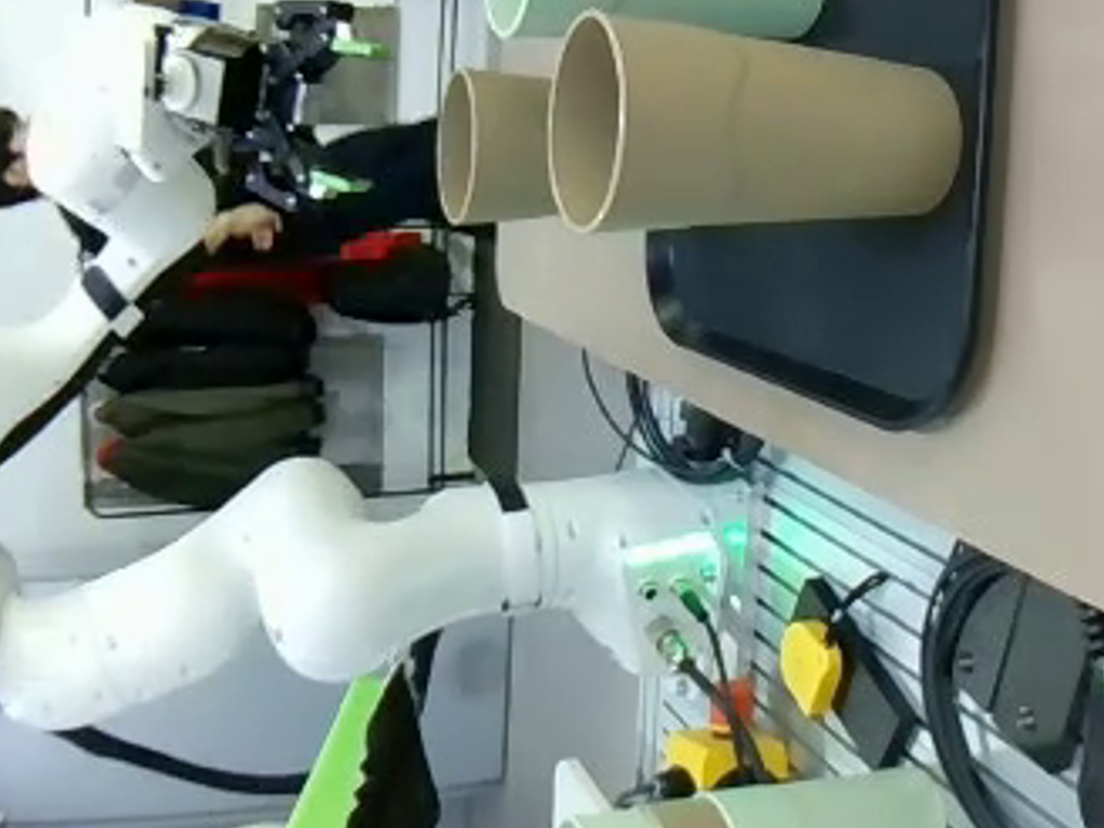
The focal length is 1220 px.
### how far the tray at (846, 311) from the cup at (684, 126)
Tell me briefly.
approx 18.3 cm

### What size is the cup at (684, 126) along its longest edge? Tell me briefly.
Somewhere around 17.2 cm.

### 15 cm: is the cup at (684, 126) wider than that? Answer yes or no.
no

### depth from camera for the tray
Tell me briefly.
59.1 cm from the camera.

